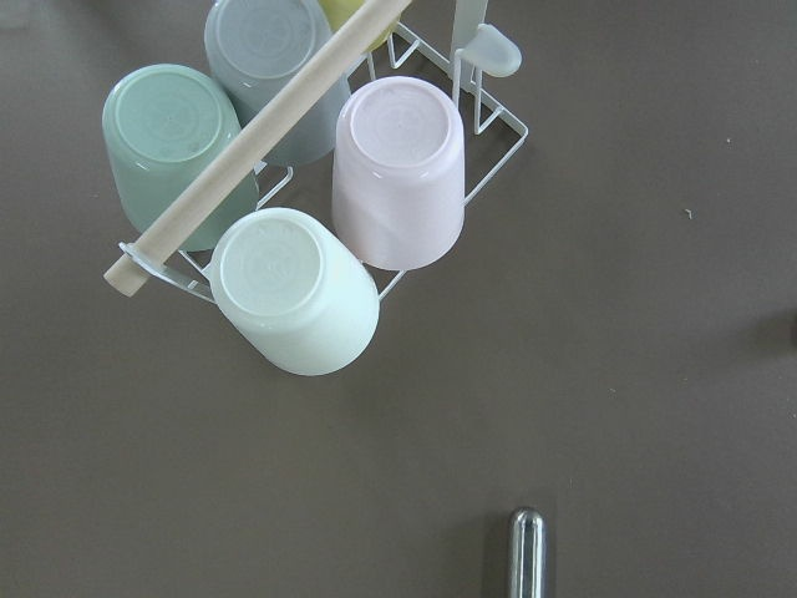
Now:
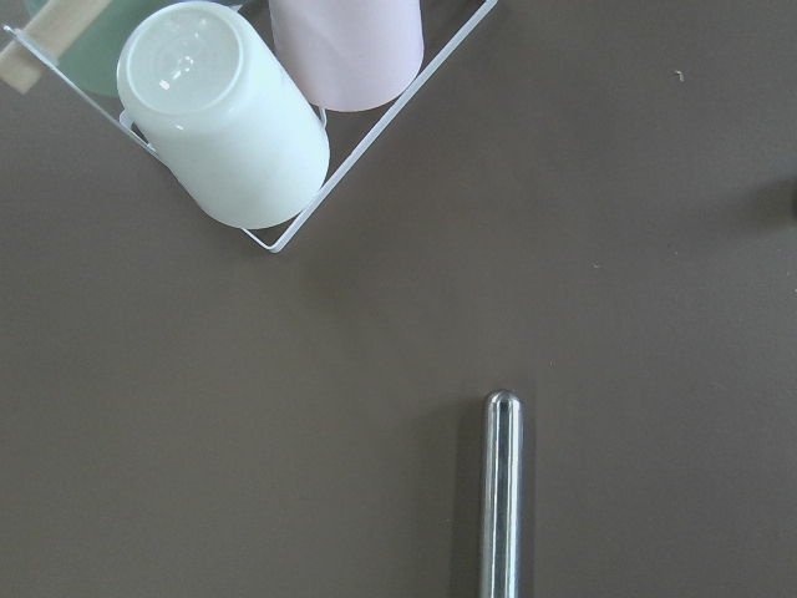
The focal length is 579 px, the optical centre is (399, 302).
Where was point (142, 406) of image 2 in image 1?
[190, 515]
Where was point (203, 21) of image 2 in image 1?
[288, 230]
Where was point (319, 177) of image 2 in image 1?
[371, 333]
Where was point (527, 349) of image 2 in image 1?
[549, 467]
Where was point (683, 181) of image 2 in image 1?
[691, 312]
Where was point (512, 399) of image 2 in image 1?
[536, 518]
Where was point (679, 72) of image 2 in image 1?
[688, 211]
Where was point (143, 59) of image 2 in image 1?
[235, 263]
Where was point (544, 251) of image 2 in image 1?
[565, 374]
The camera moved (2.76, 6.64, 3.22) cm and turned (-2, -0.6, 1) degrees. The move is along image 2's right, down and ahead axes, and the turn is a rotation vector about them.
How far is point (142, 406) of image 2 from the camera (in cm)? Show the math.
Match in image 1: (190, 515)
Lens distortion: small
With the camera's turn undone = (190, 515) rotated by (2, 0.6, -1) degrees = (203, 495)
Shift in y = 495 − 406 = 89 px
Pixels from centre = 495 − 302 = 193 px
Depth = (focal length × move down − pixels from centre × move ahead) / shift = (579 × 6.64 − 193 × 3.22) / 89 = (3844.56 − 621.46) / 89 = 3223.1 / 89 = 36.2 cm
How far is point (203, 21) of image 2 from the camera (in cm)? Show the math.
Match in image 1: (288, 230)
Lens distortion: small
With the camera's turn undone = (288, 230) rotated by (2, 0.6, -1) degrees = (292, 211)
Shift in y = 211 − 21 = 190 px
Pixels from centre = 211 − 302 = -91 px
Depth = (focal length × move down − pixels from centre × move ahead) / shift = (579 × 6.64 − (-91) × 3.22) / 190 = (3844.56 − (-293.02)) / 190 = 4137.58 / 190 = 21.8 cm
